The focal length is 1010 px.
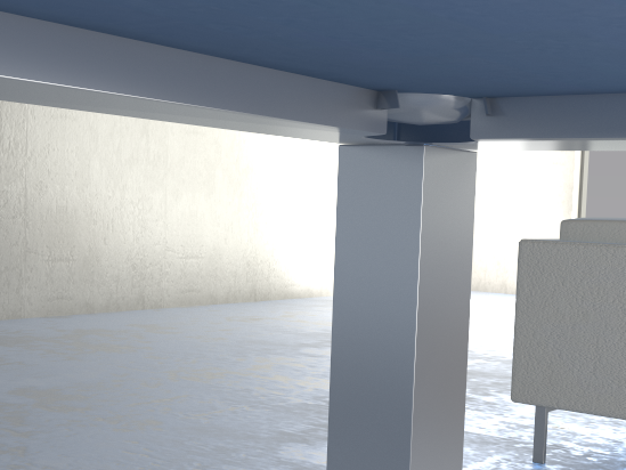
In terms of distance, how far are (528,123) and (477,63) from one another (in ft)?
0.61

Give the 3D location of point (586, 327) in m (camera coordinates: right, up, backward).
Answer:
(0.70, -0.24, -2.53)

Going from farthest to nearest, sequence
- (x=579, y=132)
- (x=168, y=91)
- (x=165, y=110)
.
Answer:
(x=579, y=132), (x=165, y=110), (x=168, y=91)

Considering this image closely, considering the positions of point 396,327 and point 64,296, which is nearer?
point 396,327

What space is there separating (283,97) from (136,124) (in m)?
5.42

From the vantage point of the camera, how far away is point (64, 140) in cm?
568

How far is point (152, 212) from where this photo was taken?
619 centimetres

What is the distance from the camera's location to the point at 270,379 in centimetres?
383

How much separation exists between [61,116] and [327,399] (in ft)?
9.48

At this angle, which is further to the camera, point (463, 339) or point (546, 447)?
point (546, 447)

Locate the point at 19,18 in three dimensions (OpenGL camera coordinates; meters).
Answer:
(-0.16, 0.12, -0.59)

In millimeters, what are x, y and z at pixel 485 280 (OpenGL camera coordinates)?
(1473, -385, -8569)

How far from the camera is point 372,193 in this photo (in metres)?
0.99

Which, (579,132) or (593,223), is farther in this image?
(593,223)

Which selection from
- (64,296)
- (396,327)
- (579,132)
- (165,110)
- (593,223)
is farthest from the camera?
(64,296)

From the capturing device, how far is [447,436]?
1.02m

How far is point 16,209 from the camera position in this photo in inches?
215

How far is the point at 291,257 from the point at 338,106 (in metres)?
6.41

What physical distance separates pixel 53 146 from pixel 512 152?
13.6ft

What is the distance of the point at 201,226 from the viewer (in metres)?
6.52

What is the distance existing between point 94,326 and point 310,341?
115 centimetres

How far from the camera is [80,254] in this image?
5.79m

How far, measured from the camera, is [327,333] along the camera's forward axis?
530 centimetres
